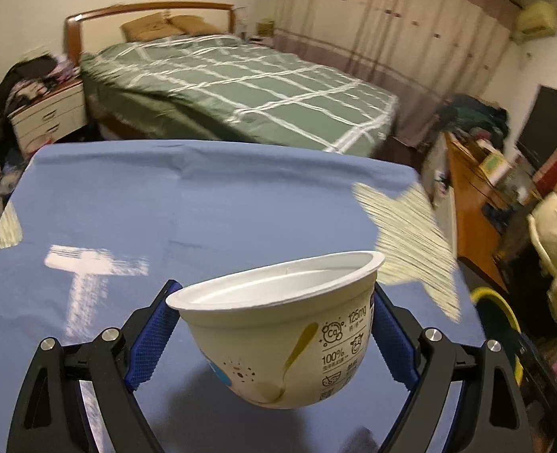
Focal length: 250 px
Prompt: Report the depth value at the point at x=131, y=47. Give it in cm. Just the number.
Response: 120.2

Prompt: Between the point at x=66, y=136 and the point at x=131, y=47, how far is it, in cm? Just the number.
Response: 82.4

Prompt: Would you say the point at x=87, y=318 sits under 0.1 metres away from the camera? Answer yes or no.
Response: no

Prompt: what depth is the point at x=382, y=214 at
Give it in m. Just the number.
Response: 0.316

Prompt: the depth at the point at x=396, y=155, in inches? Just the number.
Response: 92.4

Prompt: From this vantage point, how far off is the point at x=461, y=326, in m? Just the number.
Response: 0.223

